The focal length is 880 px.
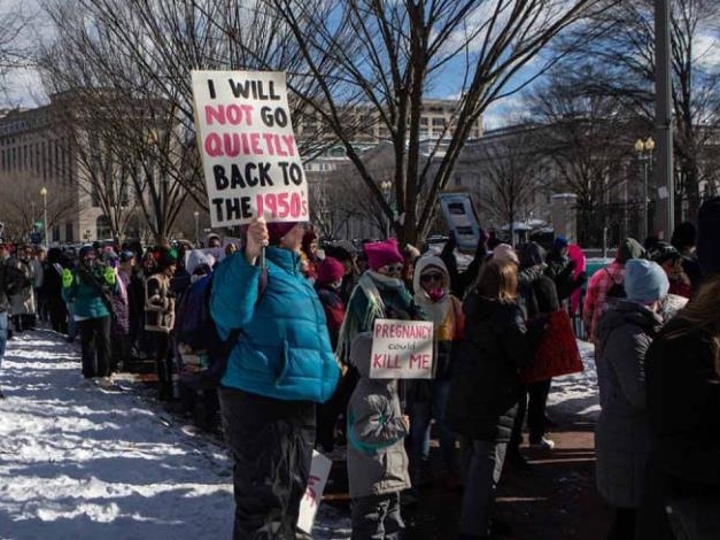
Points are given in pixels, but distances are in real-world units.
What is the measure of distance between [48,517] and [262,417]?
238cm

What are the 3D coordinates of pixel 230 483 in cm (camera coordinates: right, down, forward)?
(-101, 165, 680)

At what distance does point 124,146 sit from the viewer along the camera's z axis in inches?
788

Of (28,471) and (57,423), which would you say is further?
(57,423)

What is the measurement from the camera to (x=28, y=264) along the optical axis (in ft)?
59.8

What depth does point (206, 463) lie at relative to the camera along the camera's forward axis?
743cm

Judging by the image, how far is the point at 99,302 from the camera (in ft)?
38.1

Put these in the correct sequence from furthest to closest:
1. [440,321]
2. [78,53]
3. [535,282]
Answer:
[78,53]
[535,282]
[440,321]

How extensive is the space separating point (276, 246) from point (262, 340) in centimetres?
52

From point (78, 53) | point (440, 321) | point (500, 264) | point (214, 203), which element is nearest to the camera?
point (214, 203)

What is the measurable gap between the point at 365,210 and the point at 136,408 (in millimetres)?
46520

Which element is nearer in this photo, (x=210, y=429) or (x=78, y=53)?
(x=210, y=429)

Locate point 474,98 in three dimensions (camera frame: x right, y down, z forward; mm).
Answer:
(1232, -1842, 9434)

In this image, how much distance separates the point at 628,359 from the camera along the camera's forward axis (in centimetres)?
449

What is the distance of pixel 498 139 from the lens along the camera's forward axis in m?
57.5

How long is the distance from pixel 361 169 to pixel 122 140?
10905mm

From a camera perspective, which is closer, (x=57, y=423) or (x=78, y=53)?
(x=57, y=423)

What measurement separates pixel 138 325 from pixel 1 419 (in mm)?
4285

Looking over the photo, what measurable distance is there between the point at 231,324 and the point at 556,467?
13.9 ft

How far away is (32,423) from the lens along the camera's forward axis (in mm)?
8874

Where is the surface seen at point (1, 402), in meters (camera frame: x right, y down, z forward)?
(-4.10, 1.52, 10.01)

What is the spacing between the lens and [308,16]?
422 inches

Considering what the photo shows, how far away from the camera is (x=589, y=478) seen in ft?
23.3
